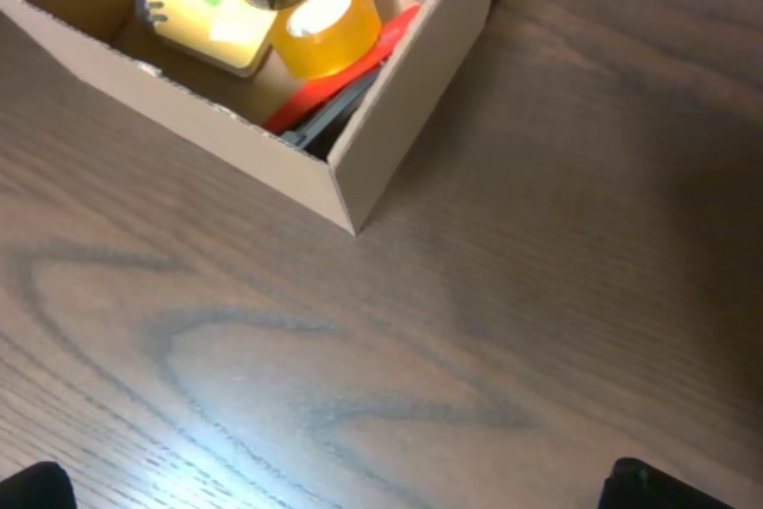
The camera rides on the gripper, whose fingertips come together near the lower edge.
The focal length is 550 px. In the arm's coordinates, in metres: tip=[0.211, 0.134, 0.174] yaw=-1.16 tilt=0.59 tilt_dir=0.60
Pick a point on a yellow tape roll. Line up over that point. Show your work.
Yellow tape roll: at (328, 27)
Where the gripper would land: (378, 427)
Gap right in the picture ~ -0.019 m
Gap up in the picture ~ 0.186 m
Picture right, in the arm's axes = (cos(yaw), sin(yaw)) = (cos(-1.16), sin(-1.16)) = (0.399, -0.917)
Picture up, in the arm's axes = (-sin(yaw), cos(yaw)) = (0.917, 0.399)
Move = gap right * picture right + gap up * picture up = -0.019 * (0.399, -0.917) + 0.186 * (0.917, 0.399) = (0.163, 0.092) m
Target = tip + move = (0.211, 0.134) + (0.163, 0.092) = (0.374, 0.226) m
Distance to move = sqrt(0.163**2 + 0.092**2) = 0.187 m
Lined up before the move (within 0.02 m)? 0.187 >= 0.02, so no
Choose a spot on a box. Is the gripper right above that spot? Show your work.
Box: at (336, 184)
Where the gripper would land: (378, 427)
Gap right in the picture ~ -0.010 m
Gap up in the picture ~ 0.095 m
Picture right, in the arm's axes = (cos(yaw), sin(yaw)) = (cos(-1.16), sin(-1.16)) = (0.399, -0.917)
Picture up, in the arm's axes = (-sin(yaw), cos(yaw)) = (0.917, 0.399)
Move = gap right * picture right + gap up * picture up = -0.010 * (0.399, -0.917) + 0.095 * (0.917, 0.399) = (0.083, 0.047) m
Target = tip + move = (0.211, 0.134) + (0.083, 0.047) = (0.294, 0.181) m
Distance to move = sqrt(0.083**2 + 0.047**2) = 0.095 m
Lined up (within 0.02 m)? 0.095 >= 0.02, so no
